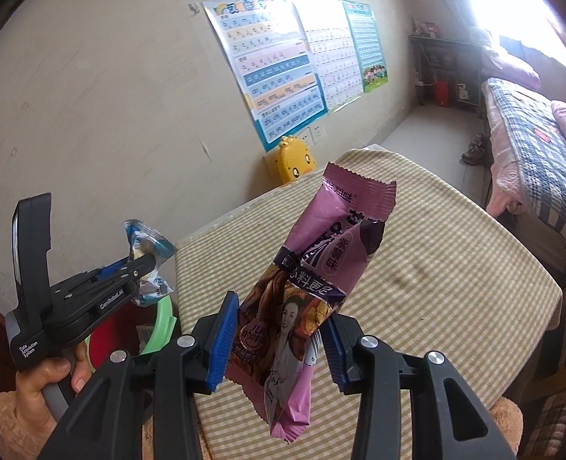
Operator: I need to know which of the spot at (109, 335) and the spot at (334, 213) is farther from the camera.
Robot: the spot at (109, 335)
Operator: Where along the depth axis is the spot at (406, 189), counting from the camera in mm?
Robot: roughly 389 millimetres
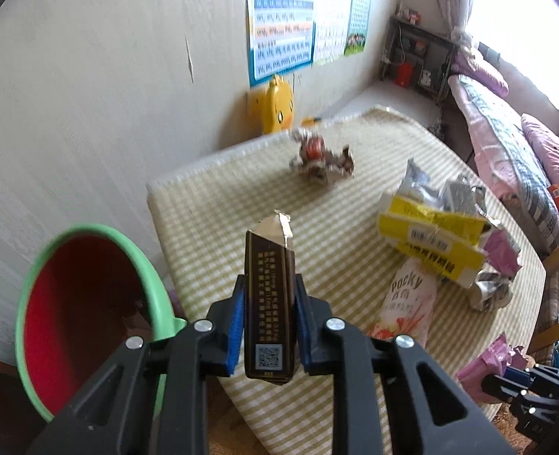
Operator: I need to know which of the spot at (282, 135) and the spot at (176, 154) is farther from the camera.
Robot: the spot at (176, 154)
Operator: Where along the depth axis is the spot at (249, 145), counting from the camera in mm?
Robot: roughly 329 millimetres
